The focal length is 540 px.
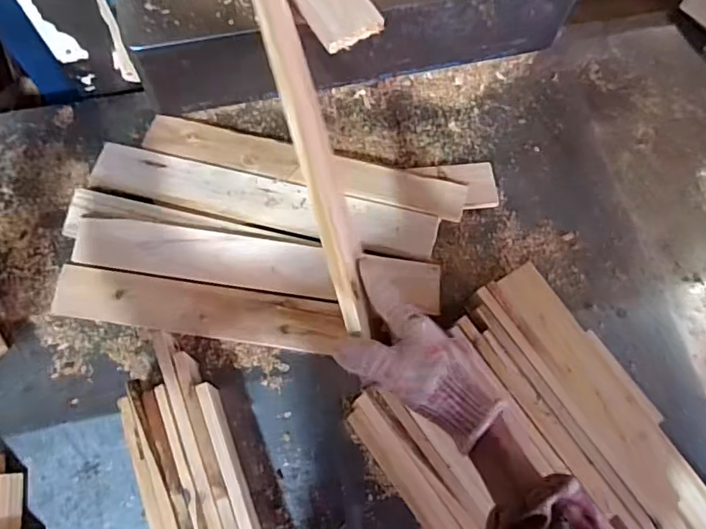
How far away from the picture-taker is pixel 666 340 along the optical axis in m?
0.743

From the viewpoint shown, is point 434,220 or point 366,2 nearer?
point 366,2

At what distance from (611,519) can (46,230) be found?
0.812 meters

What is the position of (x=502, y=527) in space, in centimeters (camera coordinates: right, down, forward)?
(11.4, 20.2, 41.4)

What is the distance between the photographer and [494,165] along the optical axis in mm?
832

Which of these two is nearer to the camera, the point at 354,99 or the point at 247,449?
the point at 247,449

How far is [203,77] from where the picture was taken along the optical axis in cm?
62.6

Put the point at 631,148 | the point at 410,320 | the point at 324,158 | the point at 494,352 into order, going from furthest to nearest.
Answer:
1. the point at 631,148
2. the point at 494,352
3. the point at 324,158
4. the point at 410,320

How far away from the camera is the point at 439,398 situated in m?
0.429

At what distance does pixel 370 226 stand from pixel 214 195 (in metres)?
0.223

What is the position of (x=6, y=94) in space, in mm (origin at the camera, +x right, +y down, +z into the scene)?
(-763, -373, 1191)

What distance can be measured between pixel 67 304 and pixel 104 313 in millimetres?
49

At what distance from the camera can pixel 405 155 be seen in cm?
82.8

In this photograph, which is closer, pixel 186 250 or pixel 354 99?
pixel 186 250

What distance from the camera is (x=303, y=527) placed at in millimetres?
649

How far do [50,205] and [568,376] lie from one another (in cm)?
74.8

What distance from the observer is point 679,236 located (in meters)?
0.795

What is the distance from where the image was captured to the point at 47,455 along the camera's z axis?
2.174 ft

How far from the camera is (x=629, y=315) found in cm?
74.6

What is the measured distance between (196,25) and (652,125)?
2.319 ft

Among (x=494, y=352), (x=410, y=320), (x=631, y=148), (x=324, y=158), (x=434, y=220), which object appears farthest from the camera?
(x=631, y=148)

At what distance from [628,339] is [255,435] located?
51.3 centimetres

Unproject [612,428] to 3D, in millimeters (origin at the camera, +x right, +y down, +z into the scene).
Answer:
(318, 201, 662)
